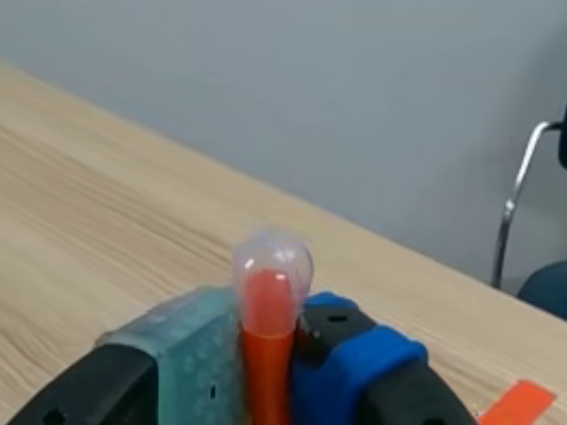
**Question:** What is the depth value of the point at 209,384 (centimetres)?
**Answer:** 11.0 cm.

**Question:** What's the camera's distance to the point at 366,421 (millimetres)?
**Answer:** 94 mm.

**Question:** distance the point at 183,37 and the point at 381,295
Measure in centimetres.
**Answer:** 66.3 cm.

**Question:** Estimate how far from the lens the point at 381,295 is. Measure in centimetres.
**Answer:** 46.5 cm.

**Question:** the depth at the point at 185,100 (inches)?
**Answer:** 43.0 in.

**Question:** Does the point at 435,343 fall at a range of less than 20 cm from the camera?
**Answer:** No.

